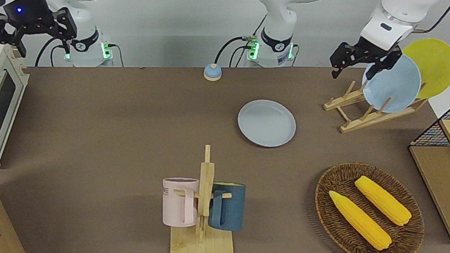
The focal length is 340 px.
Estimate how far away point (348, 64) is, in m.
0.81
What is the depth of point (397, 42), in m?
0.73
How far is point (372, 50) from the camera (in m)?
0.75
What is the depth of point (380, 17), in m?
0.68
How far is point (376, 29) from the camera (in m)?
0.68
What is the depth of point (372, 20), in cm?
68.3
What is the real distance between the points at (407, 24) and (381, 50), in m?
0.08
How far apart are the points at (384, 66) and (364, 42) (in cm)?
12.3
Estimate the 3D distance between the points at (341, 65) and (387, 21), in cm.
15.7
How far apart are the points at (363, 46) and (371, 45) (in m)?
0.02
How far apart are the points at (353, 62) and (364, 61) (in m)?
0.03
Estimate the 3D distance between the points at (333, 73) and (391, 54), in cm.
12.9
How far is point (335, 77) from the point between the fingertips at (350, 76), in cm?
5.0
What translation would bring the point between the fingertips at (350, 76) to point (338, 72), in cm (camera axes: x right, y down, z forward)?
-4.4, -0.5, -3.1
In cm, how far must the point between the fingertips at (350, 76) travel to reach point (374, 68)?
5.6
